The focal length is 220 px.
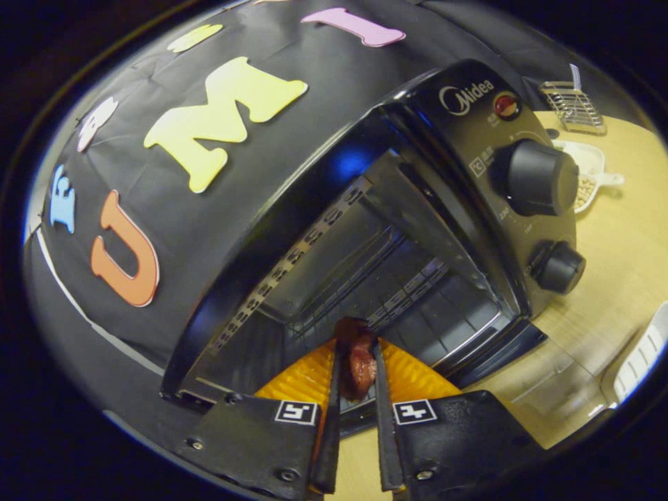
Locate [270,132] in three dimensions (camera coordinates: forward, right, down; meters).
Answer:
(0.401, -0.144, -0.286)

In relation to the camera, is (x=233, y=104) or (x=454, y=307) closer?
(x=454, y=307)

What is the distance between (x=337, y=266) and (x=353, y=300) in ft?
0.282

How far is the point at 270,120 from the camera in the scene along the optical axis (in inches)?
15.46

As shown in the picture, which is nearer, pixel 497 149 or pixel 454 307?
pixel 497 149

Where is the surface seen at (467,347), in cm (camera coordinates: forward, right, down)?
(13.1, 9.8, 8.5)

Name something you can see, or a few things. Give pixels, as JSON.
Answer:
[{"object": "open toaster oven", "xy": [396, 229]}, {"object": "counter", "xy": [631, 236]}]

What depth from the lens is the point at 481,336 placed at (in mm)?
128

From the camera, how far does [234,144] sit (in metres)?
0.403

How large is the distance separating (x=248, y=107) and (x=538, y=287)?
0.590 metres

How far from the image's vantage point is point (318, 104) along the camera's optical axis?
0.384 m

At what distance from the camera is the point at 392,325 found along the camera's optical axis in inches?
8.39

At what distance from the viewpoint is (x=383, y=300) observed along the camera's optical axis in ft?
0.773

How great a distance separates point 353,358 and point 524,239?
0.370ft

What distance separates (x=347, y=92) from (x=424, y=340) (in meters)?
0.537

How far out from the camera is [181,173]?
403 millimetres

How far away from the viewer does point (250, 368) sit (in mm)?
217

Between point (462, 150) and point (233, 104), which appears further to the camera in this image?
point (233, 104)
